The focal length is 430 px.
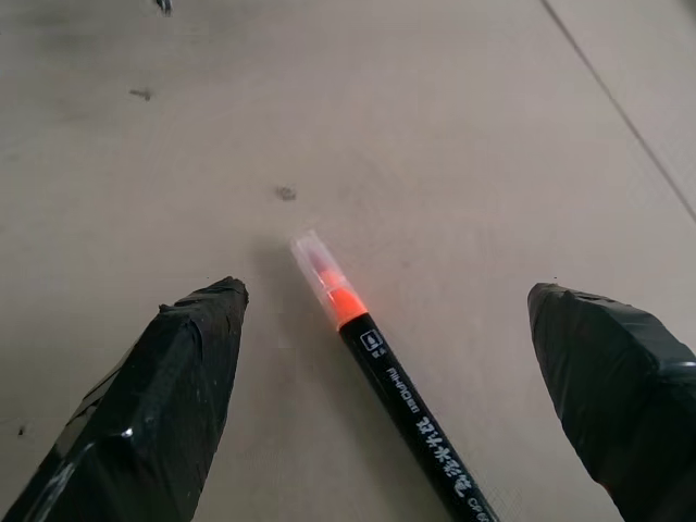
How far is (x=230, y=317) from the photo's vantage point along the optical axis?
0.297ft

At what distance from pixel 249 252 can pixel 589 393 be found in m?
0.103

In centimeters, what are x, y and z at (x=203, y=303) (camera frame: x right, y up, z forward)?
(-2.7, -0.8, 8.2)

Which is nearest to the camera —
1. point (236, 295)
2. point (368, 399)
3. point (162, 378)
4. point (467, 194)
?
point (162, 378)

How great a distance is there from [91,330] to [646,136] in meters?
0.222

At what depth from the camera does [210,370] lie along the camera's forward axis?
0.075 meters

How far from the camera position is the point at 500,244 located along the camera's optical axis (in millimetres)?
150

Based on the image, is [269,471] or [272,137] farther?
[272,137]

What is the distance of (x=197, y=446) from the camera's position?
70 millimetres

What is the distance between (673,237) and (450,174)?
8.5 cm

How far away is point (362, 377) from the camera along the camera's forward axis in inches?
4.93

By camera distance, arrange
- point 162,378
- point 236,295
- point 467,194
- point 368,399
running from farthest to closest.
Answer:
point 467,194
point 368,399
point 236,295
point 162,378

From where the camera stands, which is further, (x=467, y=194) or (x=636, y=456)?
(x=467, y=194)

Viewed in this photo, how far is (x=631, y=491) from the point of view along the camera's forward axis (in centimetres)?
6.5

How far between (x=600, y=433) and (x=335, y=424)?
66 mm

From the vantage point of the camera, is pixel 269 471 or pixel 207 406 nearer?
pixel 207 406

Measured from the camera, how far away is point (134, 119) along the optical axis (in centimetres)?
16.1

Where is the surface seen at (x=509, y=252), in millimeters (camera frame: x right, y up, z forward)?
(57, 3, 148)

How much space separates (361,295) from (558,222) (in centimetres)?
7.9

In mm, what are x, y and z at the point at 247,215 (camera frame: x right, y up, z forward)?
(-33, 16, 148)

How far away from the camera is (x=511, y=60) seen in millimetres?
198

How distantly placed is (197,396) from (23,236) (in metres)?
0.108

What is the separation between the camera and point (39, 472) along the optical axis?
0.053 metres
